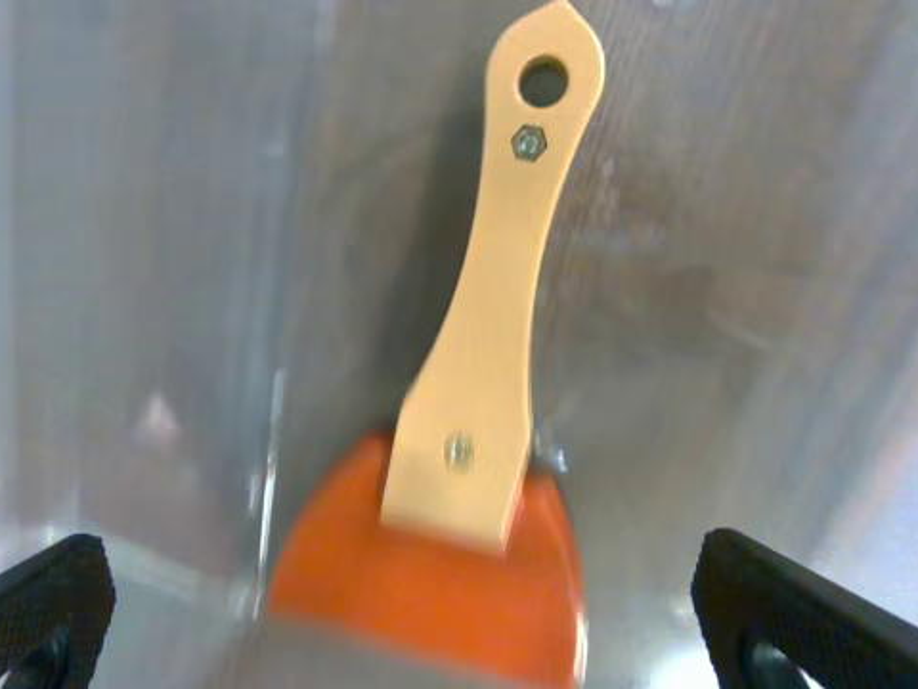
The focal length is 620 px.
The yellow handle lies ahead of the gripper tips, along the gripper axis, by 58 mm.
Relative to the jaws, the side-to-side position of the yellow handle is 15 mm right.
